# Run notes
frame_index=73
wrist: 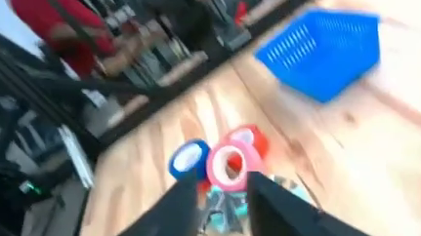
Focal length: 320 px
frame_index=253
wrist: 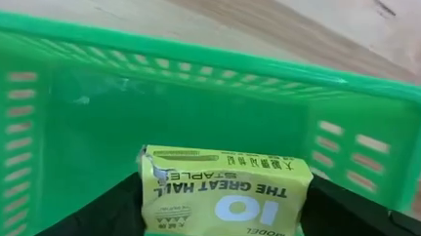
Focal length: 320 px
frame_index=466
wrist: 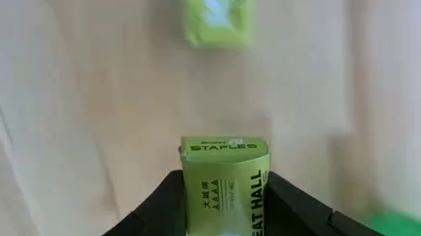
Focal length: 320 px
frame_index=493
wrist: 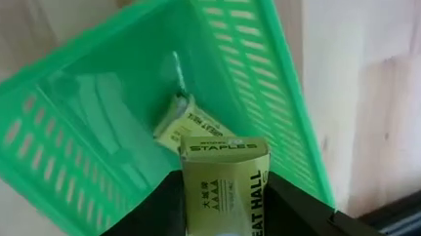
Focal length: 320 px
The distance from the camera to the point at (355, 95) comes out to 22.7 cm.
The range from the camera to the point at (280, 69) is 13.3 cm.
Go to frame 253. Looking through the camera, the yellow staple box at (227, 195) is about 9.1 cm away.
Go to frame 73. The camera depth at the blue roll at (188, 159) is 40.9 cm.
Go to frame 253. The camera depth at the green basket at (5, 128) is 12.3 cm.
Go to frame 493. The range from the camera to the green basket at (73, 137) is 16.5 cm.
